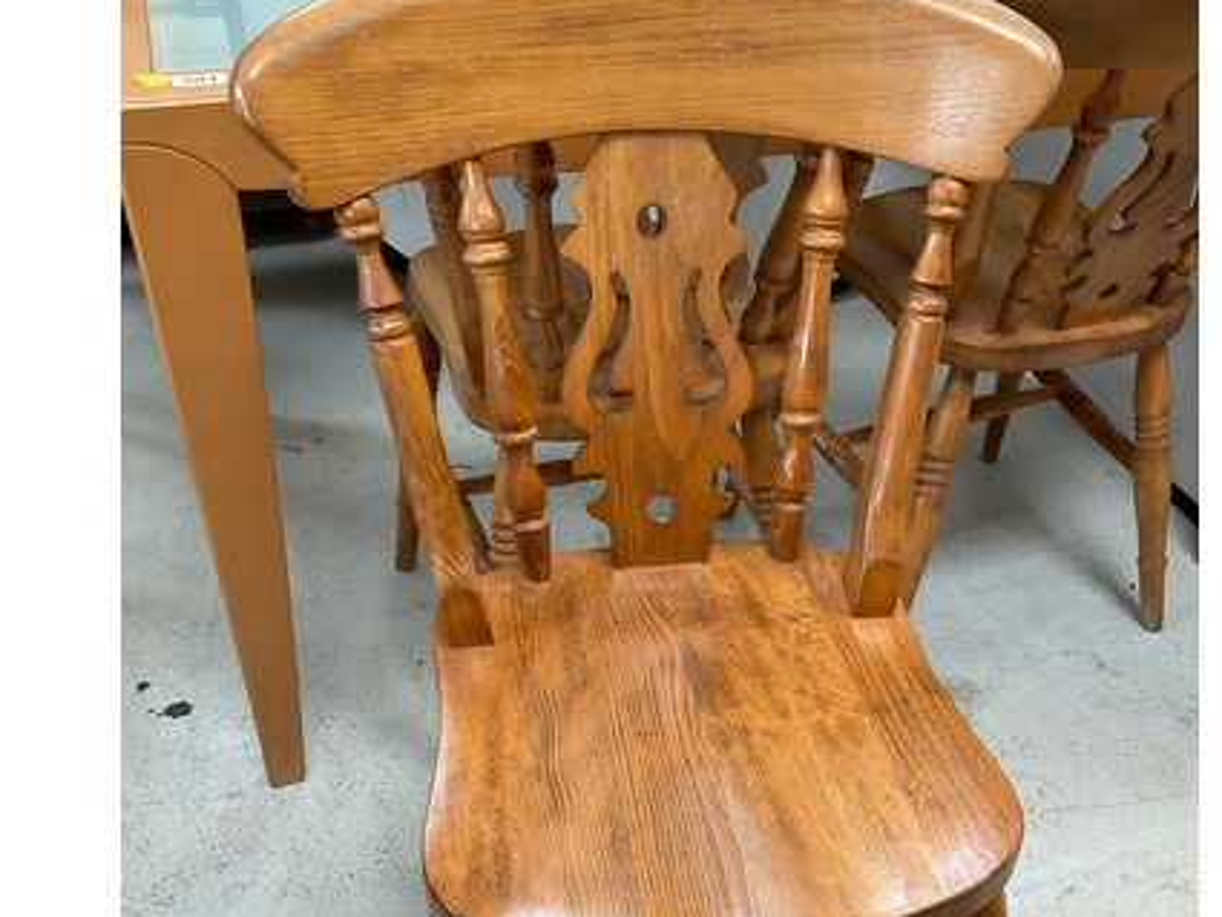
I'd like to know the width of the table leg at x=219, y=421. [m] 0.07
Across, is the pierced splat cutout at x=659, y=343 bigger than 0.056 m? Yep.
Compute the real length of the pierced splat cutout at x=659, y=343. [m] 0.30
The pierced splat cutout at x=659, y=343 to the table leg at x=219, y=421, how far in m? 0.45
